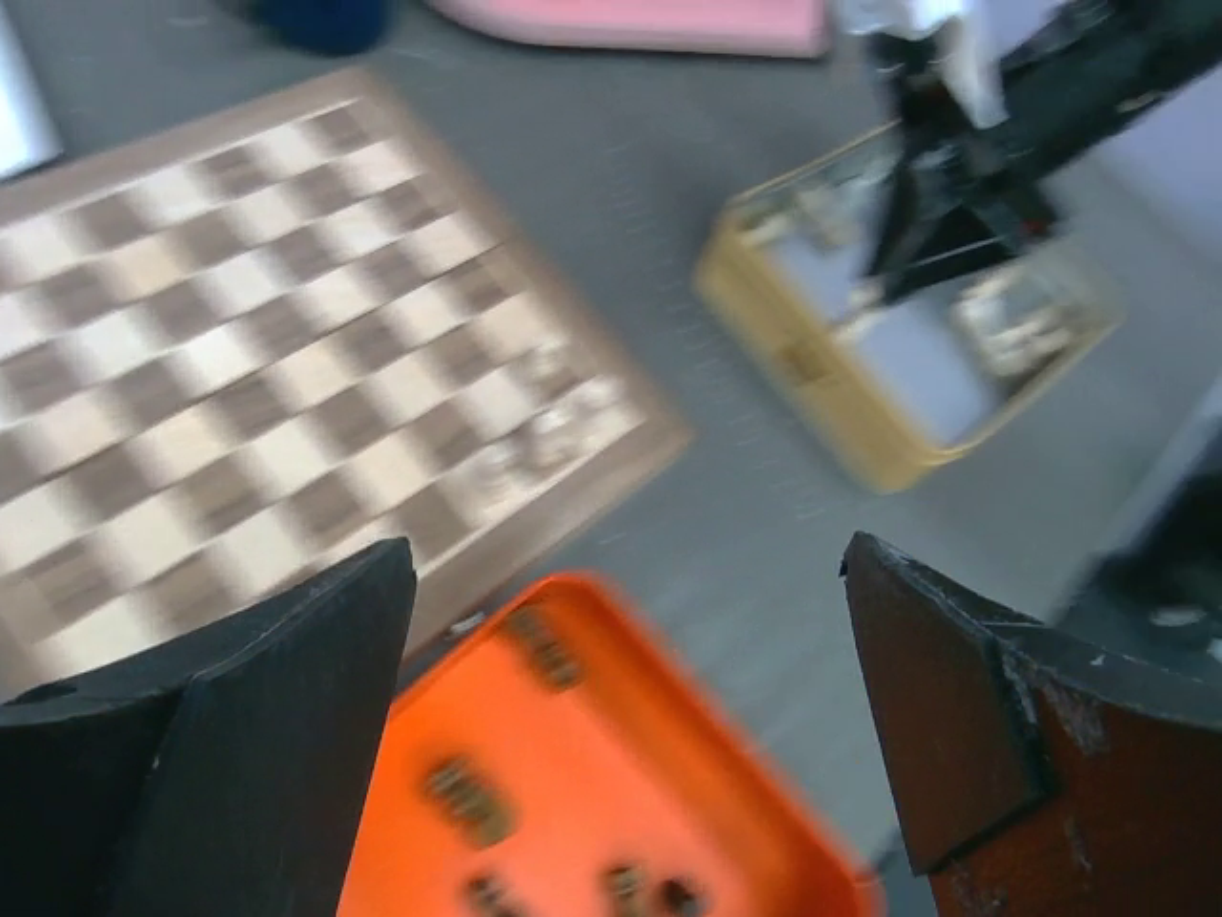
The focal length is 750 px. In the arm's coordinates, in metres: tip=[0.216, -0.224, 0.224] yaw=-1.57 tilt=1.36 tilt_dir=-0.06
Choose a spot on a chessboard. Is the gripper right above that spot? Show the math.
Chessboard: pixel (287, 348)
Going straight down, the gripper lands at: (496, 710)
Error right in the image ≈ -0.112 m
Error up in the image ≈ 0.148 m
Image right, in the arm's axes = (cos(yaw), sin(yaw)) = (cos(-1.57), sin(-1.57)) = (0.001, -1.000)
Image up, in the arm's axes = (-sin(yaw), cos(yaw)) = (1.000, 0.001)
Move = error right × image right + error up × image up = -0.112 × (0.001, -1.000) + 0.148 × (1.000, 0.001) = (0.148, 0.112) m
Target = tip + move = (0.216, -0.224) + (0.148, 0.112) = (0.364, -0.112) m
Distance to move = √(0.148² + 0.112²) = 0.186 m
Lined up (within 0.02 m)? 0.186 ≥ 0.02, so no
